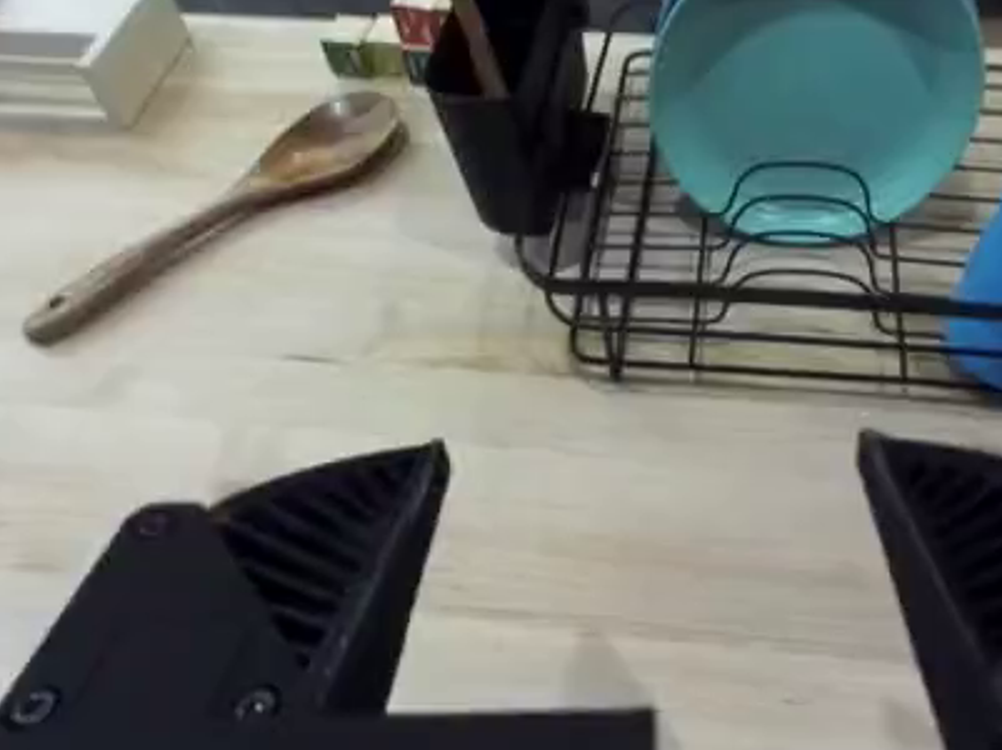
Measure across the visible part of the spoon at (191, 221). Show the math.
Physical size ≈ 23.3 cm
Endpoints: (51, 298), (396, 111)
Size in the image = √((396 − 51)² + (298 − 111)²) = 392 px
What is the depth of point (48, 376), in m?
0.508
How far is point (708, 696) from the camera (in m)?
0.397
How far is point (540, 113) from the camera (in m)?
0.473
